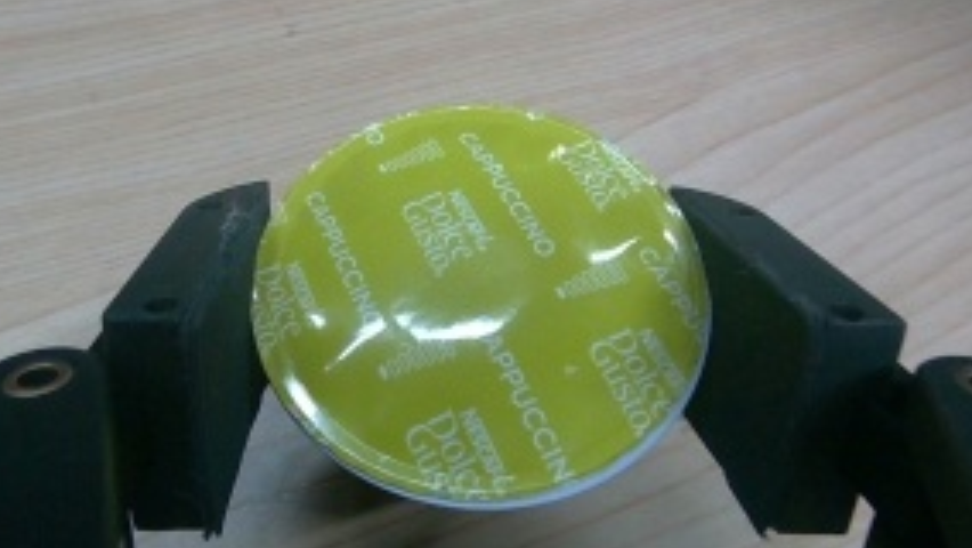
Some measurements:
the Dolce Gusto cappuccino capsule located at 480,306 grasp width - 5cm
